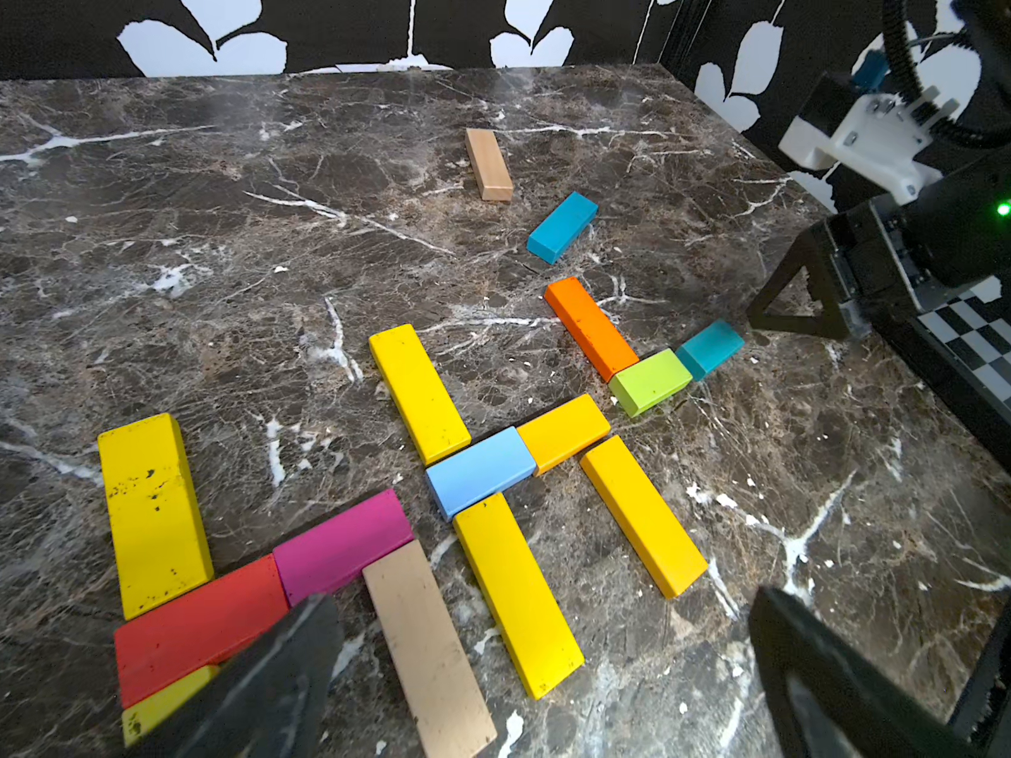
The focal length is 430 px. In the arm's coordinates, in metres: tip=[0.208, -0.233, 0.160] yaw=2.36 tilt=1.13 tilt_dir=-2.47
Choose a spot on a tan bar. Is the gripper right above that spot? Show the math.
Tan bar: at (429, 649)
Spot straight below the gripper: (469, 661)
Offset right in the picture ≈ -0.020 m
Offset up in the picture ≈ 0.004 m
Picture right, in the arm's axes = (cos(yaw), sin(yaw)) = (cos(2.36), sin(2.36)) = (-0.710, 0.704)
Picture up, in the arm's axes = (-sin(yaw), cos(yaw)) = (-0.704, -0.710)
Move = offset right · picture right + offset up · picture up = -0.020 · (-0.710, 0.704) + 0.004 · (-0.704, -0.710) = (0.011, -0.017) m
New position = tip + move = (0.208, -0.233) + (0.011, -0.017) = (0.219, -0.250) m
Length of the move = √(0.011² + (-0.017)²) = 0.02025 m
Lined up (within 0.02 m)? 0.02025 ≥ 0.02, so no
